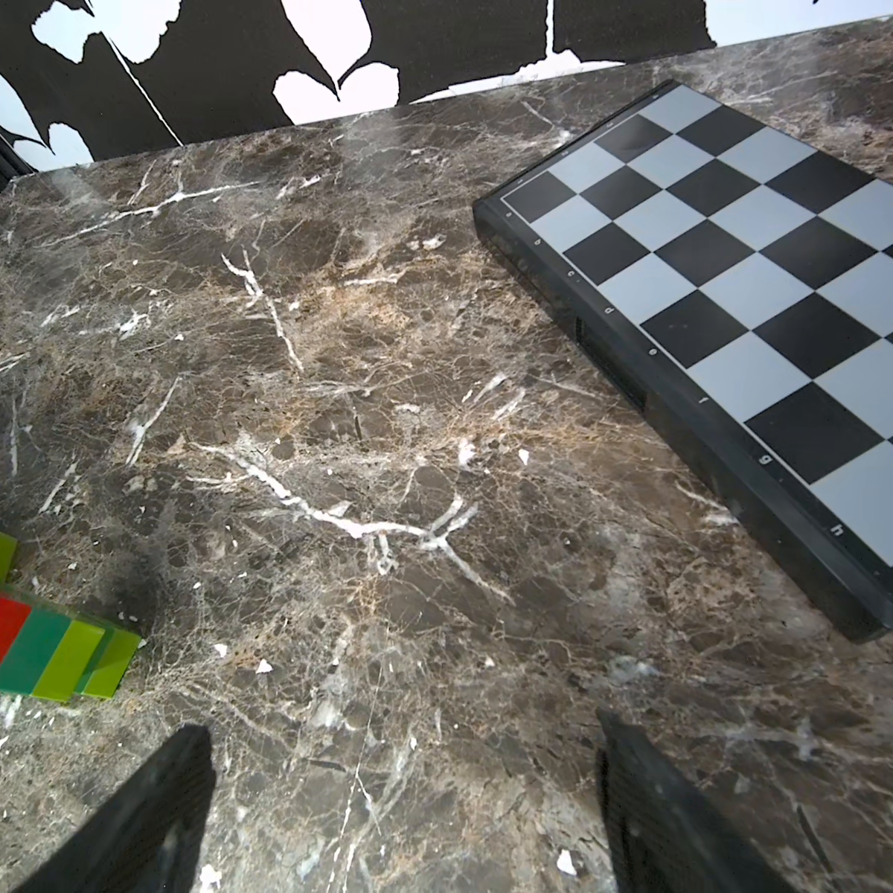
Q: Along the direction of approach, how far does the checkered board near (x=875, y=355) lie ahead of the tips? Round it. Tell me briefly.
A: Looking down the gripper's axis, the fingertips are behind the checkered board near (x=875, y=355) by 0.13m.
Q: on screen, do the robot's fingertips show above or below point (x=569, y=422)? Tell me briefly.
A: The robot's fingertips appear below point (x=569, y=422) in the picture.
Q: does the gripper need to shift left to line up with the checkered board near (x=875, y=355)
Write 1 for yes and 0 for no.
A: 0
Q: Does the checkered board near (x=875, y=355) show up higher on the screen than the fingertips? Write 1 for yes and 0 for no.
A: 1.
